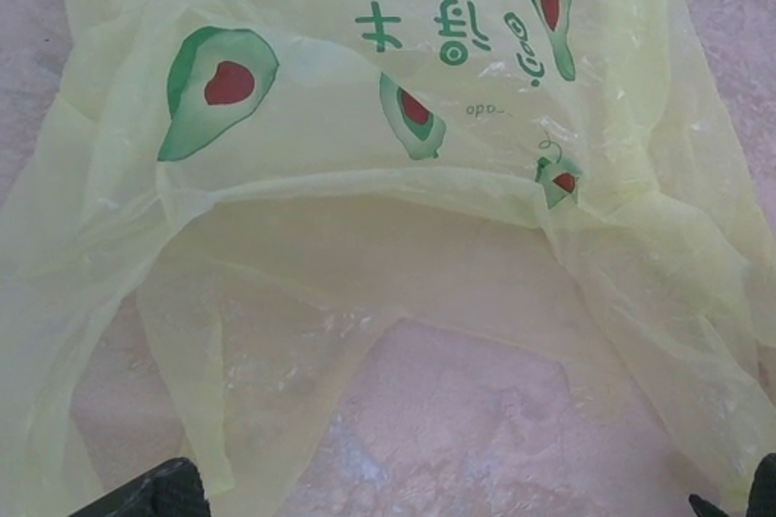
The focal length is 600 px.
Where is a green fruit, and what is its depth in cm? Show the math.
Location: (223, 70)
Opposite edges: (166, 90), (261, 101)
Size in the image = sqrt((261 - 166)**2 + (101 - 90)**2) = 96 px
Real size ~ 3.4 cm
Depth = focal length * real size / size in the image = 600 * 3.4 / 96 = 21.2 cm
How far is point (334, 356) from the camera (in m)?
0.260
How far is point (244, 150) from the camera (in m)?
0.228
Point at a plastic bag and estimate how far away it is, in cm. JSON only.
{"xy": [325, 131], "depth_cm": 24.0}
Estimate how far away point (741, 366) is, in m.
0.310
